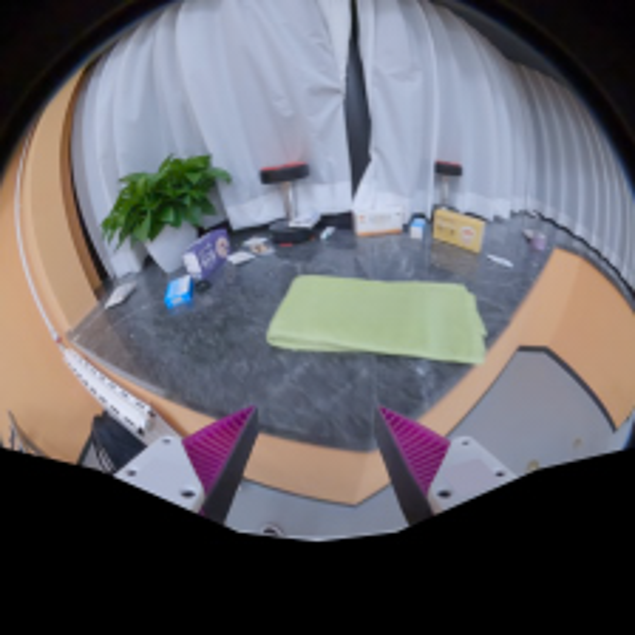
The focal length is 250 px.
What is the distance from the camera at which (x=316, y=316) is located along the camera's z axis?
0.455 meters

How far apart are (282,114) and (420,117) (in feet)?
1.533

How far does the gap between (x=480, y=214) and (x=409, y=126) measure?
0.615 m

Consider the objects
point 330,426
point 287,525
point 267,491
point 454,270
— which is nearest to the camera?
point 330,426

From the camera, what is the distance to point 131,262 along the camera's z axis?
0.808 m

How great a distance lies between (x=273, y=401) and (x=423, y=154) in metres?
0.916

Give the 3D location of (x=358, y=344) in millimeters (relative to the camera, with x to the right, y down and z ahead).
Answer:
(66, 45, 399)

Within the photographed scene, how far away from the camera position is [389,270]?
0.610m

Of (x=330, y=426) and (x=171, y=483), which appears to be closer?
(x=171, y=483)

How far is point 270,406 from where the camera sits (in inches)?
13.25

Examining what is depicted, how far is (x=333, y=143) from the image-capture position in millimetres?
666

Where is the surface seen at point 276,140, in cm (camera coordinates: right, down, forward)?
(-13.7, -58.4, 66.1)

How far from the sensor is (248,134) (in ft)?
2.071

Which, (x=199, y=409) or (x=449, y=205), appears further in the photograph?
(x=449, y=205)

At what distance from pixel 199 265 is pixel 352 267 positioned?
0.433 metres

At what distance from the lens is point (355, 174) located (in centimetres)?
74.4

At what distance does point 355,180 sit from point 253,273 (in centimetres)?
47.3

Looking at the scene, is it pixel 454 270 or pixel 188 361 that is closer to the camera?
pixel 188 361

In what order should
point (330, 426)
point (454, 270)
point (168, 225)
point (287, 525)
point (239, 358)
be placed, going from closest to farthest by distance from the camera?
1. point (330, 426)
2. point (239, 358)
3. point (454, 270)
4. point (168, 225)
5. point (287, 525)

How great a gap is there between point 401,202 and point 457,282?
0.412m

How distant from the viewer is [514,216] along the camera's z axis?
1.023 meters

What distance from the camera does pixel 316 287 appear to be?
517mm

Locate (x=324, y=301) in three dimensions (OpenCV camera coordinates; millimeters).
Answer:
(13, -28, 479)
